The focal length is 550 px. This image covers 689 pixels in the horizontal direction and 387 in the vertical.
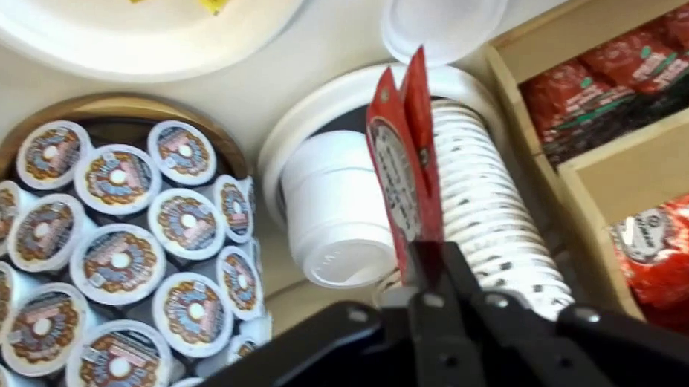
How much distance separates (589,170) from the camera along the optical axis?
0.36 metres

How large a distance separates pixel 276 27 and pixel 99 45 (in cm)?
11.5

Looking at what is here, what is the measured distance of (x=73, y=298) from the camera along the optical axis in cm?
29.4

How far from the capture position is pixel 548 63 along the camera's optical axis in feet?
1.36

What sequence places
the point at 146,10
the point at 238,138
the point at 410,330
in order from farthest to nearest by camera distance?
the point at 238,138
the point at 146,10
the point at 410,330

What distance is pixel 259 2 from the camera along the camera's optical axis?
36.1 cm

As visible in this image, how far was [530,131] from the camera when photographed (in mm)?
433

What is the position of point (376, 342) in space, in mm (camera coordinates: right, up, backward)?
(7, -33, -119)

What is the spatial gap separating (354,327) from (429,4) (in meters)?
0.34

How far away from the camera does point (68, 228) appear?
31.8 cm

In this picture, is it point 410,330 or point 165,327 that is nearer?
point 410,330

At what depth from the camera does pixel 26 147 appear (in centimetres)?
36.5

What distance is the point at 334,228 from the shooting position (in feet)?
1.32

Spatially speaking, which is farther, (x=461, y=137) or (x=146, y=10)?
(x=461, y=137)

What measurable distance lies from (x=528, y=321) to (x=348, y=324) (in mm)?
40

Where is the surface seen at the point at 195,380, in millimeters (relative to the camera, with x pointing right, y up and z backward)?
(-80, -101, -288)

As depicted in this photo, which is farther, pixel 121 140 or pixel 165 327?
pixel 121 140

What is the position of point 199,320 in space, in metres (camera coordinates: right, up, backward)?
(-0.084, -0.073, -0.309)

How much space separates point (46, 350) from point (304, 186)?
0.706 ft

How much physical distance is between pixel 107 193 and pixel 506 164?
32.4 centimetres

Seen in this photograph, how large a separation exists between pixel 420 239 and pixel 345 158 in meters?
0.27

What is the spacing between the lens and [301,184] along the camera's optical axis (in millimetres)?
435

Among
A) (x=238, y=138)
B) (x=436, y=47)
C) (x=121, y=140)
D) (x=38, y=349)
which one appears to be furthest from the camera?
(x=238, y=138)
